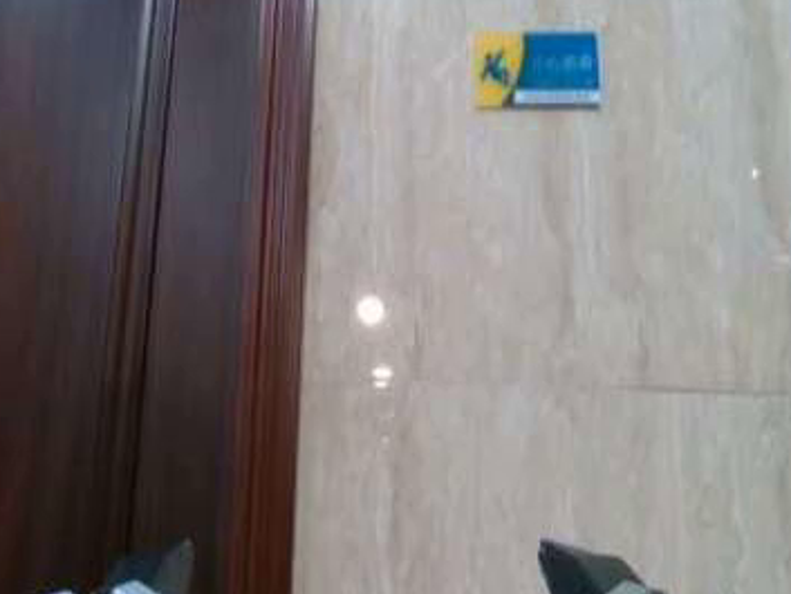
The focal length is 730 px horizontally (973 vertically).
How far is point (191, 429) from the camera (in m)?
0.800
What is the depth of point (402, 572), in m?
0.649
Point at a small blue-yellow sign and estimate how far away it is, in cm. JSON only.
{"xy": [518, 68], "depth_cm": 75.2}
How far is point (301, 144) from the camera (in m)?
0.726
